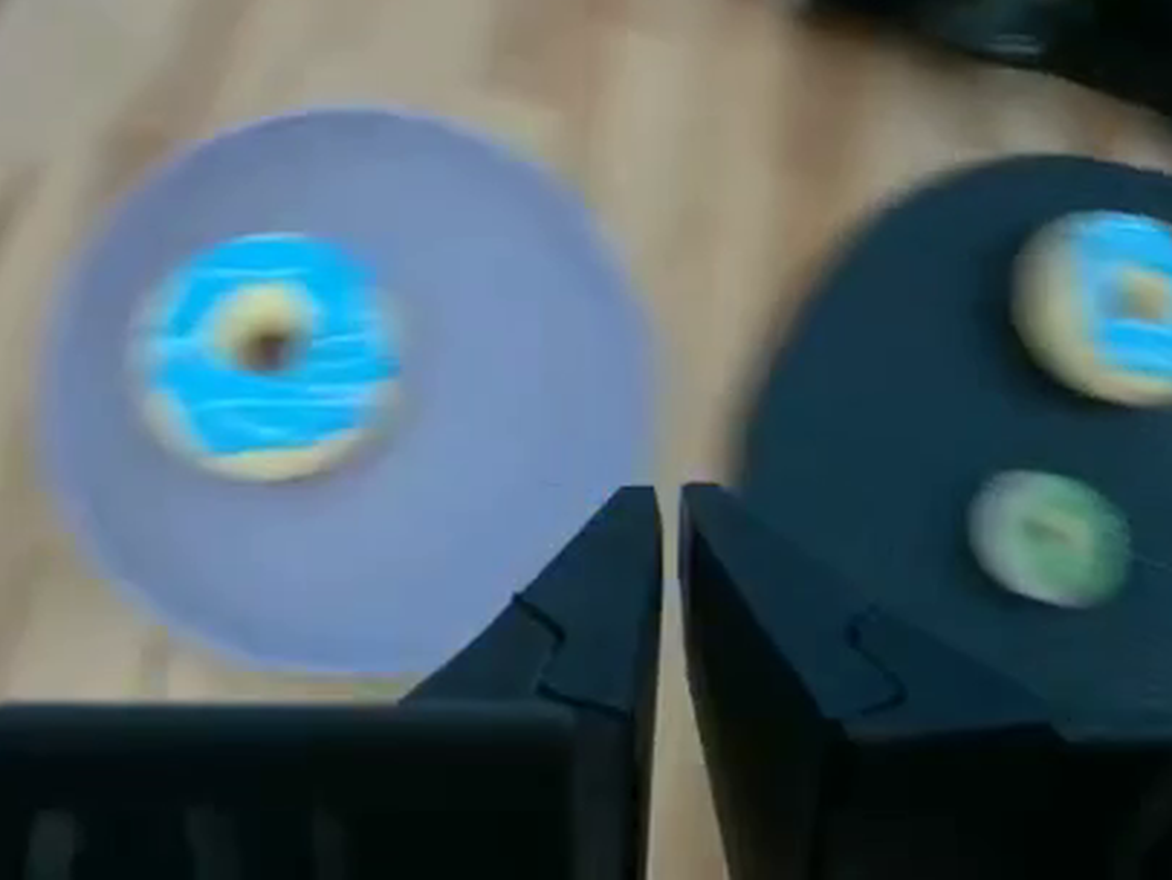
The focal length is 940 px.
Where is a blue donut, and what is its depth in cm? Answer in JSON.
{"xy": [1121, 244], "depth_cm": 39.2}
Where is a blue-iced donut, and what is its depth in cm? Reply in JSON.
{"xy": [267, 331], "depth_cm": 29.8}
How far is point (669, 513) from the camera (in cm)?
32.6
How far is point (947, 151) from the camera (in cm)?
42.5
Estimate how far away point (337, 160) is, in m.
0.339
